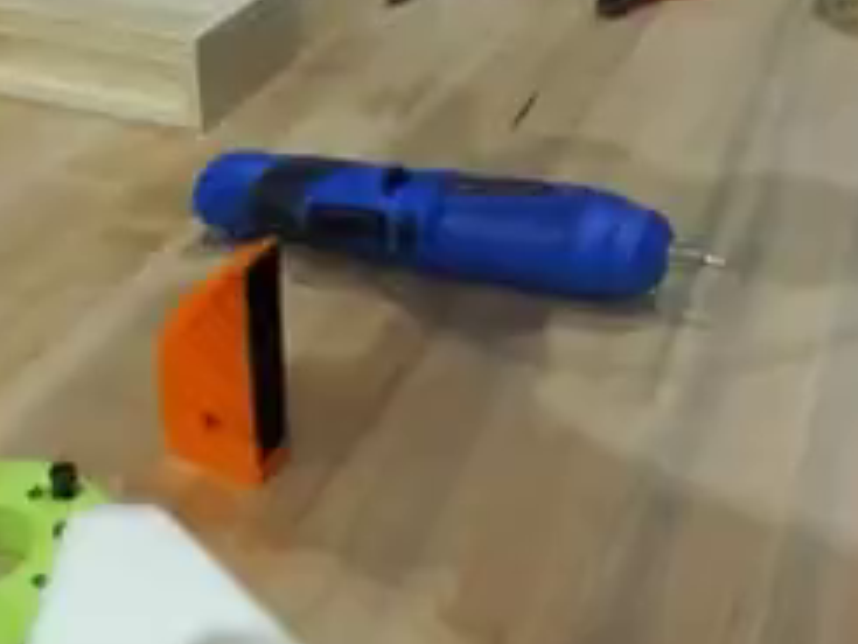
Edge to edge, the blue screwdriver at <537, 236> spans 0.04 m.
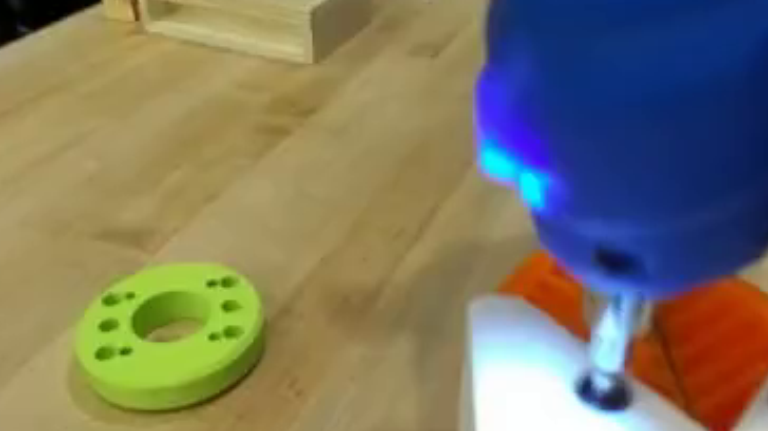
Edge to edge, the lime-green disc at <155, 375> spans 0.09 m.
